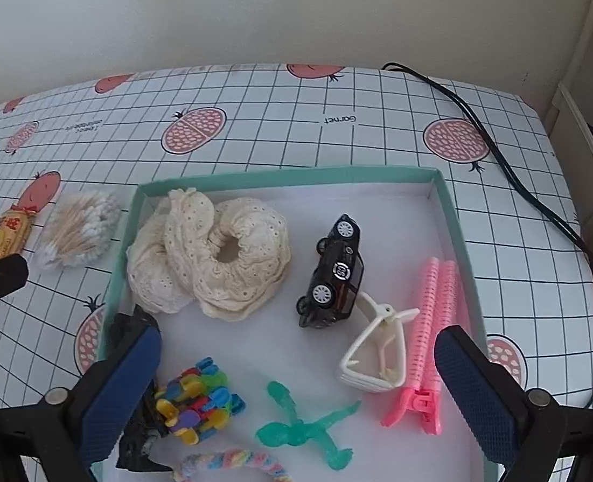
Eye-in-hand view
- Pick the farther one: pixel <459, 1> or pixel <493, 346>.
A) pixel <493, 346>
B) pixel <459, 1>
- B
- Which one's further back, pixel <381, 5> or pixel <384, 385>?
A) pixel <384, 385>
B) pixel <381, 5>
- B
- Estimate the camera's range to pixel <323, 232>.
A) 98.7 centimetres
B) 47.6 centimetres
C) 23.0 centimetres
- C
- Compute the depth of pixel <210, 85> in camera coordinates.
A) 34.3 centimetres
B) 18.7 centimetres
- A
